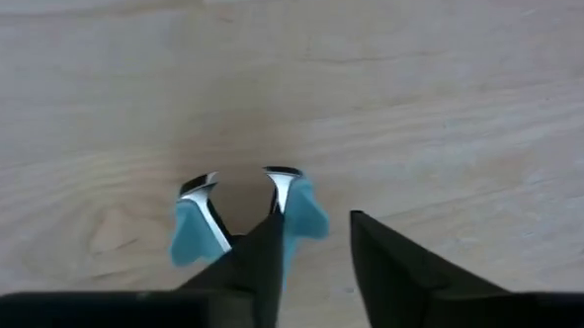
What distance separates the light-blue stapler remover seen at (192, 233) from the surface at (288, 153)? Roughly is fine. Tell me briefly.
=> My estimate is 5 centimetres.
Compute the depth of the light-blue stapler remover seen at (192, 233) in camera coordinates. Roughly is fine. Tell me briefly.
=> Close to 12 centimetres.
How much farther off is the surface at (496, 179) than the surface at (250, 46)? Roughly is fine. Tell me briefly.
=> Just about 3 centimetres.
